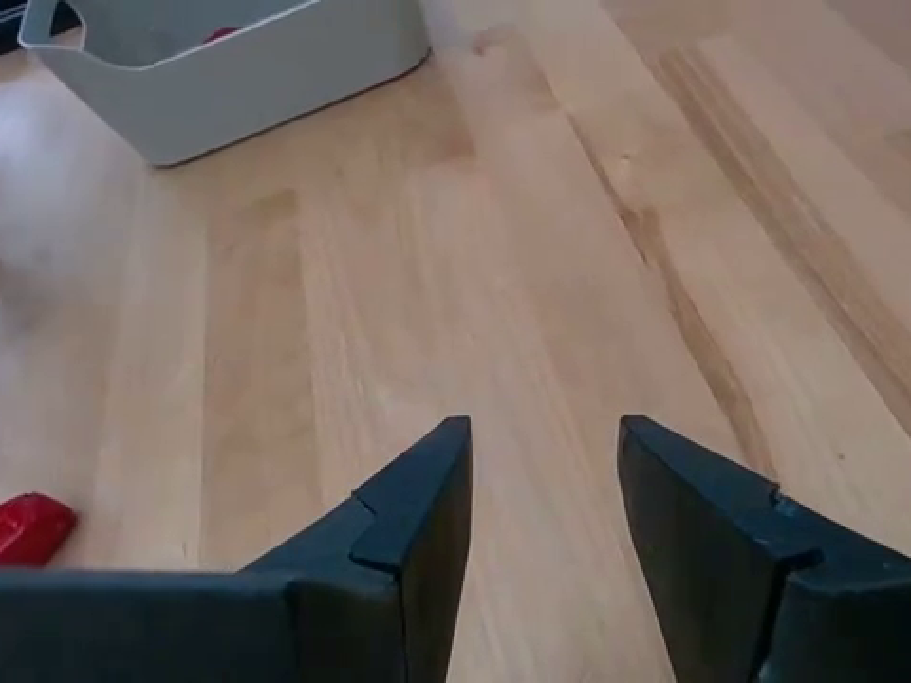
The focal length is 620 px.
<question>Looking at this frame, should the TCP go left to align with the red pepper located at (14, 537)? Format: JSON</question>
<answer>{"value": true}</answer>
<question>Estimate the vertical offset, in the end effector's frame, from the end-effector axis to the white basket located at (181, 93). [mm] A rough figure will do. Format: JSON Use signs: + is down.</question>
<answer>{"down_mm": -71}</answer>
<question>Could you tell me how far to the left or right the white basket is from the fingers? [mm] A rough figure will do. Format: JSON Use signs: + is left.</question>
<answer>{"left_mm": 168}</answer>
